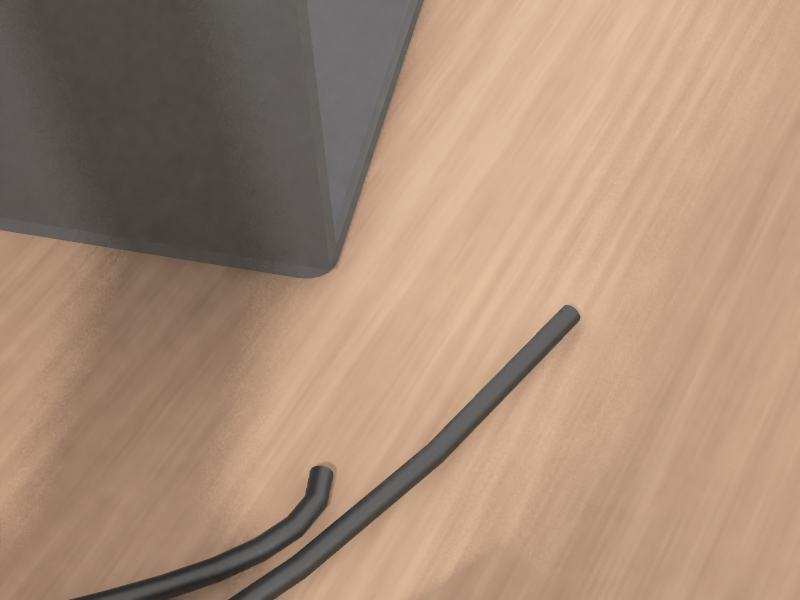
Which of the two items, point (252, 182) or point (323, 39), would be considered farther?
point (323, 39)

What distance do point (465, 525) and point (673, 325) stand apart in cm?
9.6

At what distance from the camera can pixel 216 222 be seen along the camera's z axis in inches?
20.04

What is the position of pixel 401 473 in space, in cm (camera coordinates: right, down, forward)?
(0.0, 4.6, 47.0)

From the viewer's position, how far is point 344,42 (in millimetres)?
587

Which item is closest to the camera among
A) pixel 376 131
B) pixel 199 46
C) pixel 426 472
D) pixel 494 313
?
pixel 199 46

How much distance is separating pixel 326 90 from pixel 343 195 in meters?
0.050

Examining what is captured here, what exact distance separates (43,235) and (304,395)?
10.0cm

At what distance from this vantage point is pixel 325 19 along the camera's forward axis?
59.6cm

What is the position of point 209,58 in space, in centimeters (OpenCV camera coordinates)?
(-4.7, -6.0, 44.1)

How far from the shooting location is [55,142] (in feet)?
1.606

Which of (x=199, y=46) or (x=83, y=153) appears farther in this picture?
(x=83, y=153)

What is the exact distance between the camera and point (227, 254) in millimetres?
524

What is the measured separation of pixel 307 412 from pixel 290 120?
0.277ft

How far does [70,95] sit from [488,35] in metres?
0.188

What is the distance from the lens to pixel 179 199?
502mm

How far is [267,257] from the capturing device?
52.0 cm

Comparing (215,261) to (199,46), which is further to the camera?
(215,261)

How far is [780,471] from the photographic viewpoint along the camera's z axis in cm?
48.1

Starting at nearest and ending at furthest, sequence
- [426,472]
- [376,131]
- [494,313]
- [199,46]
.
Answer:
[199,46] → [426,472] → [494,313] → [376,131]

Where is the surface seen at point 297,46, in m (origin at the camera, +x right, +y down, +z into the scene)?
(-0.025, -0.061, 0.430)

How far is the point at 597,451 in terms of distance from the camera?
1.589ft

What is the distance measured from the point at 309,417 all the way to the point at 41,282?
0.095m
